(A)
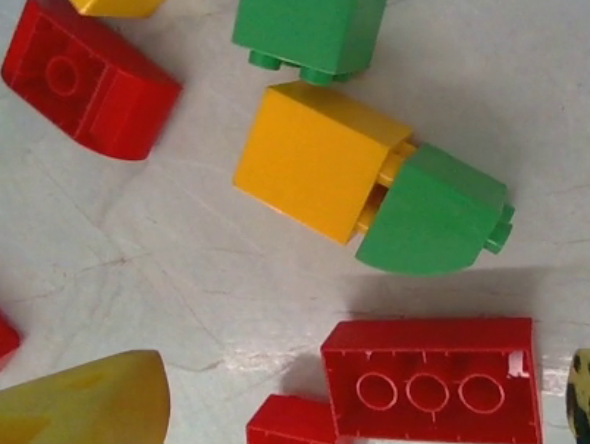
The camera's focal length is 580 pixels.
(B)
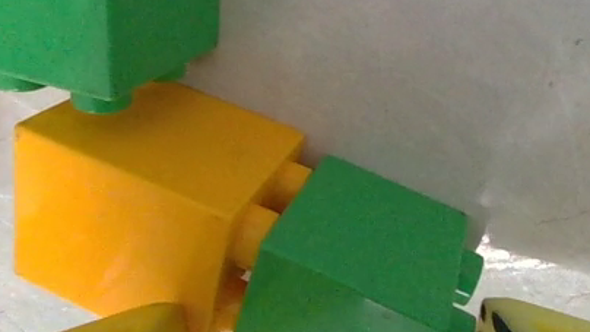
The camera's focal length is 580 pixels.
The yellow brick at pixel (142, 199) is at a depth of nine centimetres.
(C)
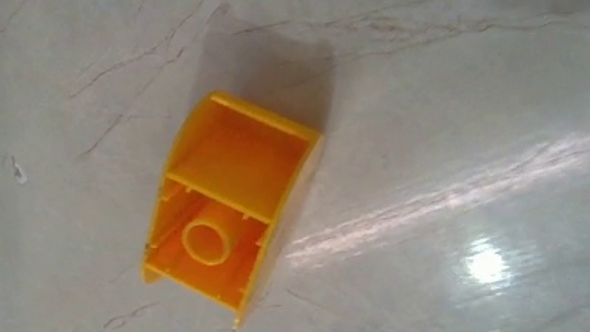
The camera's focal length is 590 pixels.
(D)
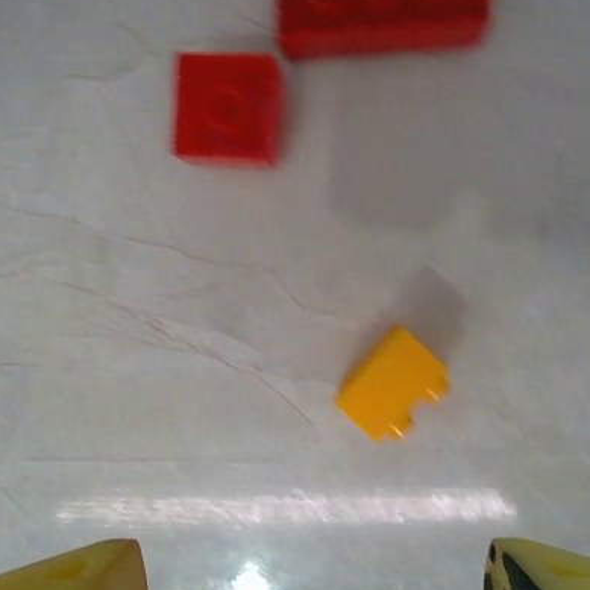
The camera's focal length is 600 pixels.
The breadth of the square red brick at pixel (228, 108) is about three centimetres.
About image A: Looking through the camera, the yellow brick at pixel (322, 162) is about sixteen centimetres away.
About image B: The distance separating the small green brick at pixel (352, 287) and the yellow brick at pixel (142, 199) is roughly three centimetres.
